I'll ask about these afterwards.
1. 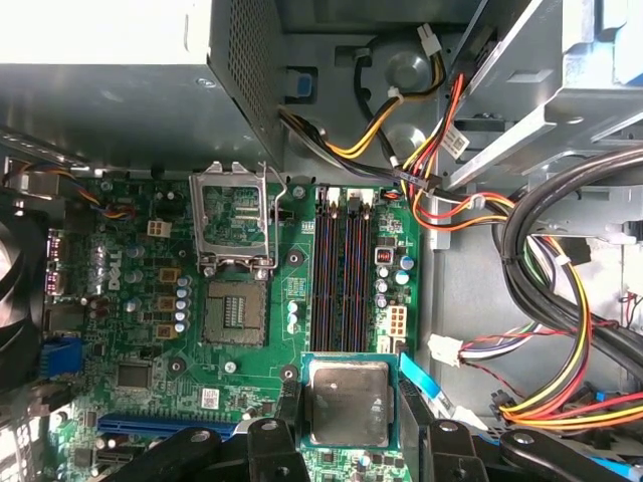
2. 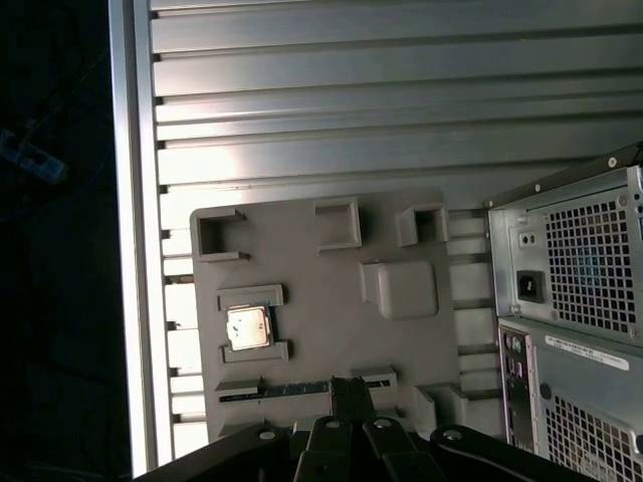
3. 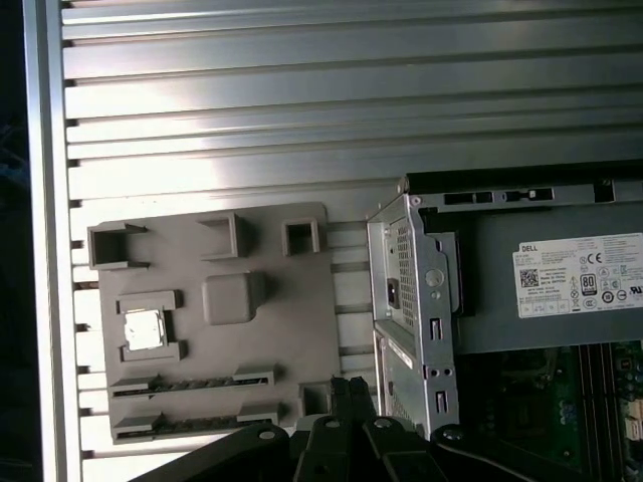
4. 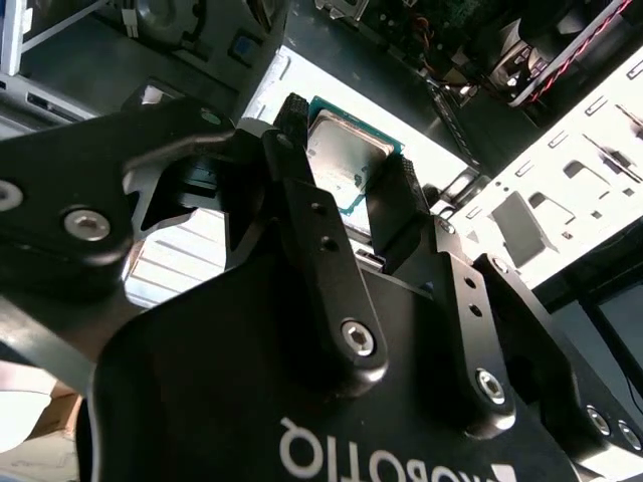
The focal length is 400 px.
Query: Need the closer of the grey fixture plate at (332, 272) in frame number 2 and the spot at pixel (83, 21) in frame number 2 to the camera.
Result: the grey fixture plate at (332, 272) in frame number 2
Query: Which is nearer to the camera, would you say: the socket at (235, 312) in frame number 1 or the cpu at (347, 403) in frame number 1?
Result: the cpu
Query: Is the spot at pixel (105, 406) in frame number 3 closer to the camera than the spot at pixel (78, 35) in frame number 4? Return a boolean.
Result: false
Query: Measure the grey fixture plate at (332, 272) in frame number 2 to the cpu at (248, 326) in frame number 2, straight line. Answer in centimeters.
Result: ~8.3 cm
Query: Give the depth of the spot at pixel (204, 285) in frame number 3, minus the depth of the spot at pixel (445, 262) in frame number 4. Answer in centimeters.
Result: 12.9 cm
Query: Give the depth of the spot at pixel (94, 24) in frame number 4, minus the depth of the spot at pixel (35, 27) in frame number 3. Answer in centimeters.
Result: -9.2 cm
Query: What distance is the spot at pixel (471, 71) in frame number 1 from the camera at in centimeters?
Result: ~21.2 cm
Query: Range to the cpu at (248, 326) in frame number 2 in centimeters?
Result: ~32.6 cm
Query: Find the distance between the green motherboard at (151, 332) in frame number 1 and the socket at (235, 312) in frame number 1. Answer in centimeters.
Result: ~5.9 cm
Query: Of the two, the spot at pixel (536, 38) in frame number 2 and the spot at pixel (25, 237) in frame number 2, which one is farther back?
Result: the spot at pixel (25, 237) in frame number 2
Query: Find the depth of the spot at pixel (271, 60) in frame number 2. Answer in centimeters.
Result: ~35.6 cm
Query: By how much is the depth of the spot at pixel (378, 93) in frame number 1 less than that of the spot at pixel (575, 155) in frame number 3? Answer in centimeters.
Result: 11.6 cm
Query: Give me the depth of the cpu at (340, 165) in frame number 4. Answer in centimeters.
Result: ~15.3 cm
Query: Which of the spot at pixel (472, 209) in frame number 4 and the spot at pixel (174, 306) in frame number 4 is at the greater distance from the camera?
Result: the spot at pixel (472, 209) in frame number 4
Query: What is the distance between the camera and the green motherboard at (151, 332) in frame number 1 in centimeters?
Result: ~26.2 cm
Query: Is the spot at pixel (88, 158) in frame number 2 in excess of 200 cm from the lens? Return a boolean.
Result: false
